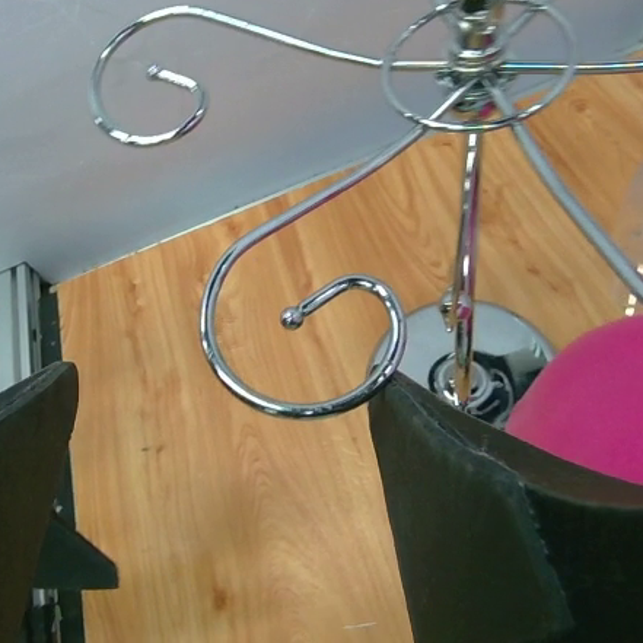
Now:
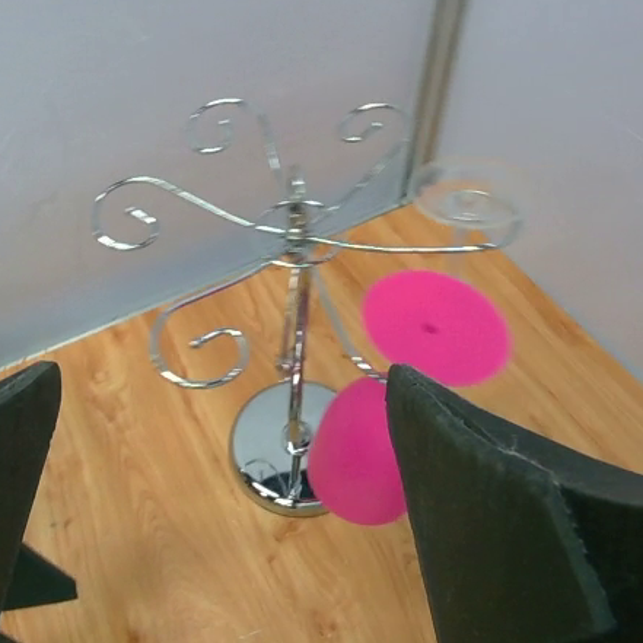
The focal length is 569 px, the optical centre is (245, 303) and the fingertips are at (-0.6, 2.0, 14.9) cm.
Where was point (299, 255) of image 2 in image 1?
[479, 107]
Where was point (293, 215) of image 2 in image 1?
[469, 18]
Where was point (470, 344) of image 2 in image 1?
out of view
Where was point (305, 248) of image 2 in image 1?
[492, 89]
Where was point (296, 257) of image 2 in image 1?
[473, 111]
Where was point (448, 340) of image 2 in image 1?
out of view
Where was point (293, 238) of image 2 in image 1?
[468, 71]
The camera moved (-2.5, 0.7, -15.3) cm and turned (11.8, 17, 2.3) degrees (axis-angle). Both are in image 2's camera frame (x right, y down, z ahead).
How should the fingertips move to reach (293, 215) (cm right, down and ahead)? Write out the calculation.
In image 1: (469, 18)
Lens distortion: small
Corrected for the turn = (469, 18) rotated by (-11.8, -17, -2.3) degrees = (272, 161)
Disparity in y = 161 − 215 = -54 px
Pixels from centre = 161 − 303 = -142 px
Depth = (focal length × move down − pixels from centre × move ahead) / disparity = (569 × 0.7 − (-142) × (-15.3)) / (-54) = (398.3 − 2172.6) / (-54) = -1774.3 / (-54) = 32.9 cm
Right of the camera = (x − centre x) × depth / focal length = (293 − 245) × 32.9 / 569 = 2.8 cm
Down from the camera = (y − centre y) × depth / focal length = (215 − 303) × 32.9 / 569 = -5.1 cm
From the fingertips = (right, down, depth) − fingertips = (2.8, -5.1, 32.9) − (-0.6, 2.0, 14.9) = (3.4, -7.1, 18.0) cm
If I closed now, would that point be between the fingertips? no
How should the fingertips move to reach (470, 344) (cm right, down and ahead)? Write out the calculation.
In image 1: out of view, so can't triangulate
Depth by eye ≈ 27.7 cm
Right of the camera = (x − centre x) × depth / focal length = (470 − 245) × 27.7 / 569 = 11.0 cm
Down from the camera = (y − centre y) × depth / focal length = (344 − 303) × 27.7 / 569 = 2.0 cm
From the fingertips = (right, down, depth) − fingertips = (11.0, 2.0, 27.7) − (-0.6, 2.0, 14.9) = (11.6, 0.0, 12.8) cm
If I closed now, would that point be between the fingertips? no
